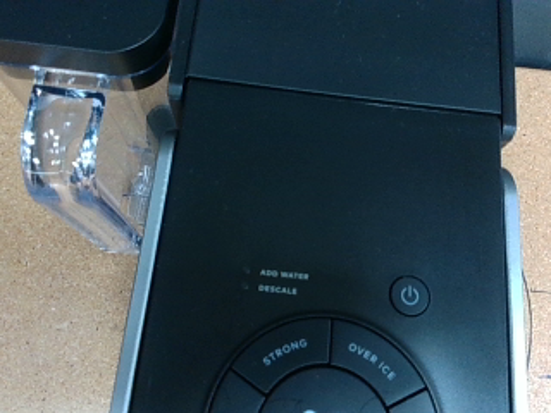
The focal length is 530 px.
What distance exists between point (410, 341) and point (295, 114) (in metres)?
0.081

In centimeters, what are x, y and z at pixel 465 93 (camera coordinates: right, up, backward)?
(6.3, 3.9, -18.4)

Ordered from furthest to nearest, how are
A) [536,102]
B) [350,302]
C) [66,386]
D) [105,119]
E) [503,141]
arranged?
[536,102]
[66,386]
[105,119]
[503,141]
[350,302]

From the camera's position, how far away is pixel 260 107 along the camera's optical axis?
17.7 cm

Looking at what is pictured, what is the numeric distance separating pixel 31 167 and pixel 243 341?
110mm

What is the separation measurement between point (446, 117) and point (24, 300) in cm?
39.5

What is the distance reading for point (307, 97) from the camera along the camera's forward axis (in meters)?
0.179

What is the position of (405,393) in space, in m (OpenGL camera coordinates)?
(0.035, -0.054, -0.152)

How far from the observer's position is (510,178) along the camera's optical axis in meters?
0.178

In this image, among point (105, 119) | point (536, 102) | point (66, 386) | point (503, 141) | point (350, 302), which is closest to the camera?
point (350, 302)

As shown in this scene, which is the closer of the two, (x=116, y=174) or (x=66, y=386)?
(x=116, y=174)

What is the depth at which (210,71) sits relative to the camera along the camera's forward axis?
179 mm

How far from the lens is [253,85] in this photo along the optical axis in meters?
0.179

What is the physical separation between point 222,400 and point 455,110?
0.395 feet

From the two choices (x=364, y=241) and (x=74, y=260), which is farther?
(x=74, y=260)

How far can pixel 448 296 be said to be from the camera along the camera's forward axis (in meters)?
0.162

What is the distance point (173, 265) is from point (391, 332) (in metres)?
0.069

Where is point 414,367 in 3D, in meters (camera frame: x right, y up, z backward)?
(0.038, -0.047, -0.155)

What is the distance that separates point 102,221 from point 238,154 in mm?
98

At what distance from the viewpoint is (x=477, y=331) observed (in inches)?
6.29

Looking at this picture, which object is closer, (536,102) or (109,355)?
(109,355)

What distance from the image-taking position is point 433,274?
0.538ft

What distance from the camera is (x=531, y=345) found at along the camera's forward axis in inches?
18.28
